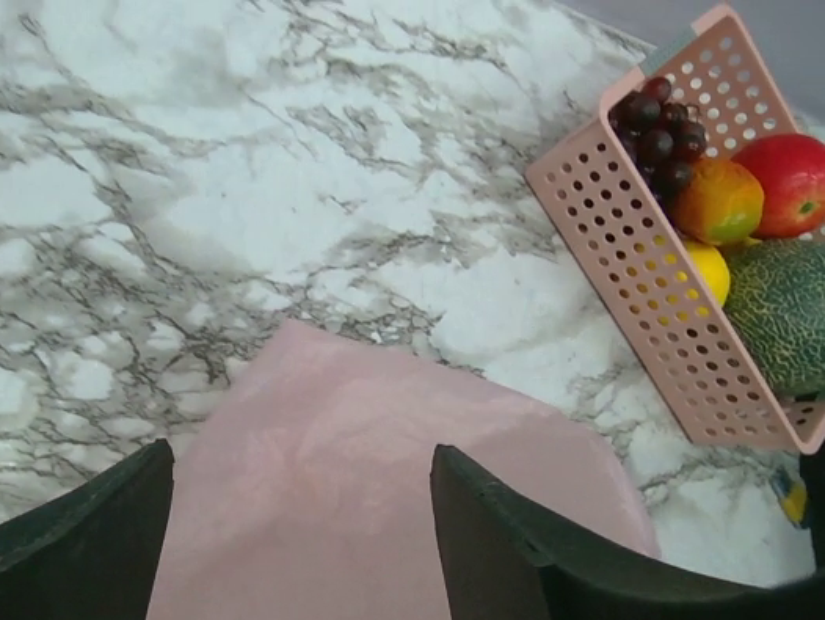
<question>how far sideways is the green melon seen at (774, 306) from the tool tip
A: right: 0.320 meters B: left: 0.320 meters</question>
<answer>A</answer>
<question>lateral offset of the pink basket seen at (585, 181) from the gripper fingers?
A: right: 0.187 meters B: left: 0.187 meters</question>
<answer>A</answer>
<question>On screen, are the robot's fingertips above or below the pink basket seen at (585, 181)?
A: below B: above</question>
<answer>A</answer>
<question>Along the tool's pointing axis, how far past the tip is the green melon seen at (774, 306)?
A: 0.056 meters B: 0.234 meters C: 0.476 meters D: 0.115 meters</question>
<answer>B</answer>
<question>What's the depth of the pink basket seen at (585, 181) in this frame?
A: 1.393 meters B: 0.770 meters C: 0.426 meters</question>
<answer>C</answer>
